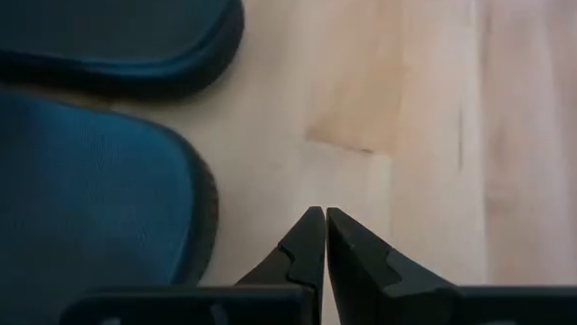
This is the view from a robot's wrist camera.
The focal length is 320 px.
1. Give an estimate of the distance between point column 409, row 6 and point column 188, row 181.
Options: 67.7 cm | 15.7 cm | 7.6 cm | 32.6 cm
15.7 cm
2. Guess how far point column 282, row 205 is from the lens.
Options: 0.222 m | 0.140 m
0.140 m
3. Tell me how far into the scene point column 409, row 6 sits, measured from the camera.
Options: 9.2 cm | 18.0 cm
18.0 cm
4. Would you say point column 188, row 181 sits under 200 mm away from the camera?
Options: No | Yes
Yes
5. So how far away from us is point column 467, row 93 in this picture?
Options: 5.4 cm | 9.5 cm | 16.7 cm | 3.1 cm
16.7 cm
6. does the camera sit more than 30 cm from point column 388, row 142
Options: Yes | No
No
